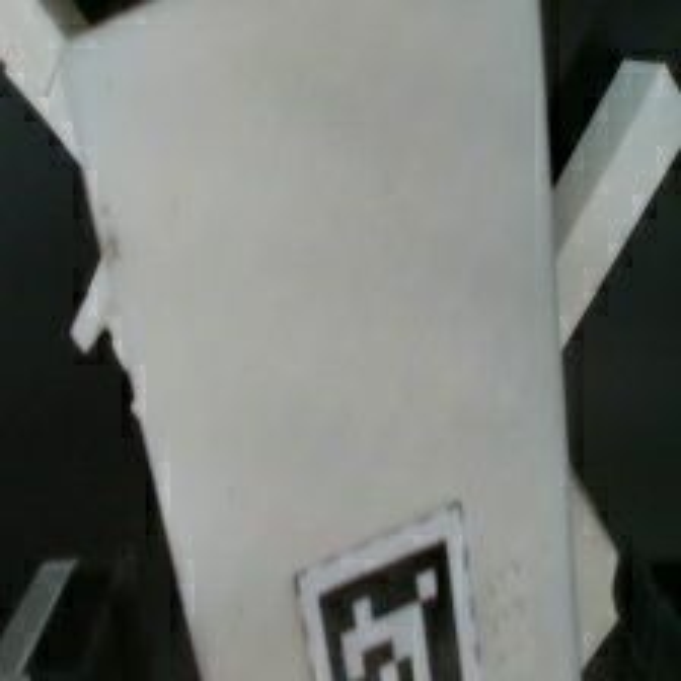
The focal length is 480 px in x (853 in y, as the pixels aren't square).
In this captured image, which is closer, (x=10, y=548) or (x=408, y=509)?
(x=408, y=509)

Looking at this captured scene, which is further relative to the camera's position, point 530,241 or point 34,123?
point 34,123

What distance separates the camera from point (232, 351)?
6.5 cm

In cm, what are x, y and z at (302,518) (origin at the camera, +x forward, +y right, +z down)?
(7.0, -0.6, 1.5)

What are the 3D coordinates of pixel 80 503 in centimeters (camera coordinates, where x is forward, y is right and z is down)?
(25.7, -14.1, 5.0)

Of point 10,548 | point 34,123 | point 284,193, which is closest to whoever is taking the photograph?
point 284,193

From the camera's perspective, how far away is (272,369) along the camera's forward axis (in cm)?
6.6

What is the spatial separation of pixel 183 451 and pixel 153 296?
0.013 meters

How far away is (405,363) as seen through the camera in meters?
0.066

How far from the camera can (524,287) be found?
0.212 ft

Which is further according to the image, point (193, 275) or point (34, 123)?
point (34, 123)

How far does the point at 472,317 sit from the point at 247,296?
0.030 metres

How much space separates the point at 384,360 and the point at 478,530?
0.068ft

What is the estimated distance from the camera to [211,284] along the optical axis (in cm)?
6.3

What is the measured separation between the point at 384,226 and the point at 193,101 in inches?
1.00

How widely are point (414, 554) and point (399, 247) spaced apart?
26 mm

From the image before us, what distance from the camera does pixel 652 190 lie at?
20.2cm

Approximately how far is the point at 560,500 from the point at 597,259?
0.159 meters

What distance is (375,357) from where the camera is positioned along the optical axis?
6.6 centimetres

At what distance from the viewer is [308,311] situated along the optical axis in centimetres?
6.4

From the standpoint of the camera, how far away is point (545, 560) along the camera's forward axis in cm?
7.2

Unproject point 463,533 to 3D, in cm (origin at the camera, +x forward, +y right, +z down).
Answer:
(7.1, 1.7, 1.6)

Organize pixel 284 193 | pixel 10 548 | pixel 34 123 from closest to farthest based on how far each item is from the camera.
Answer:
1. pixel 284 193
2. pixel 34 123
3. pixel 10 548
